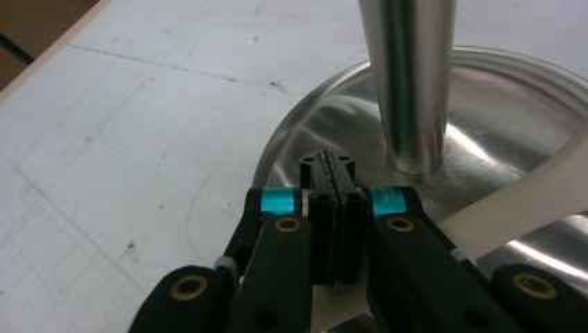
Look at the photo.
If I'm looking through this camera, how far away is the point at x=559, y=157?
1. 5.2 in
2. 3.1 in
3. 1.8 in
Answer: 2. 3.1 in
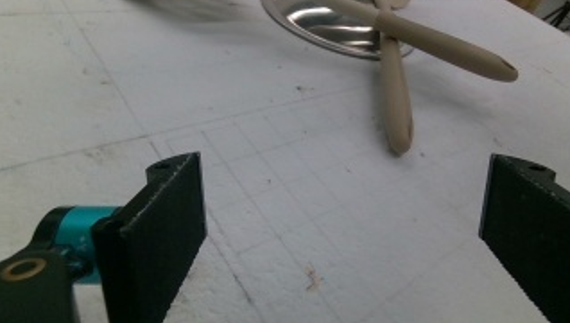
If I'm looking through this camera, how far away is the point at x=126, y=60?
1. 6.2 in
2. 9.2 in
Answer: 2. 9.2 in
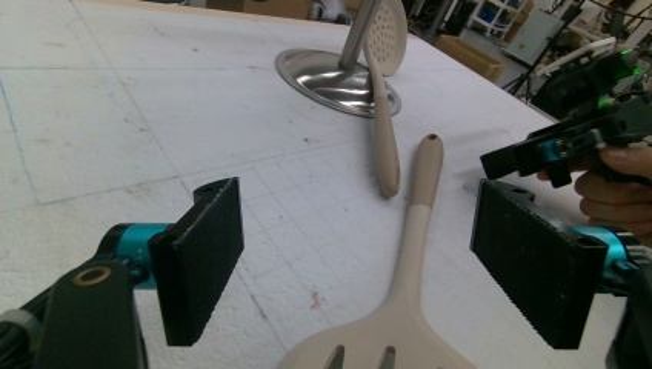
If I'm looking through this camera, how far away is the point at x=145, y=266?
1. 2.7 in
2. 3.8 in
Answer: 1. 2.7 in
